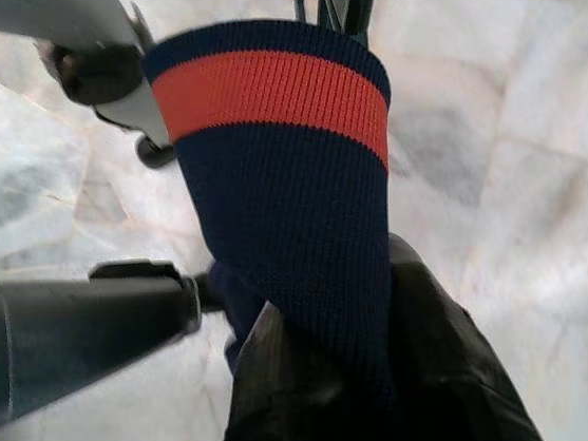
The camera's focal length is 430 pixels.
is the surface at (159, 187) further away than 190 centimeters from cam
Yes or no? no
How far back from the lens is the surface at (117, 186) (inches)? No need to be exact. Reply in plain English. The surface at (117, 186) has a depth from the camera of 31 inches.
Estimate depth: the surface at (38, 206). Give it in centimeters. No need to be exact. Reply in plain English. The surface at (38, 206) sits 79 centimeters from the camera.
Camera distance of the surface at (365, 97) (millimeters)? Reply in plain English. The depth of the surface at (365, 97) is 71 millimeters.
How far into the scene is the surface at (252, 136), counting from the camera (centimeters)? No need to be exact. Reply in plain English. The estimated depth of the surface at (252, 136) from the camera is 7 centimeters.
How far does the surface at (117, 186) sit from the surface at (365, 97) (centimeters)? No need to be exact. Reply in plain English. Measured in 3D, the distance from the surface at (365, 97) to the surface at (117, 186) is 79 centimeters.
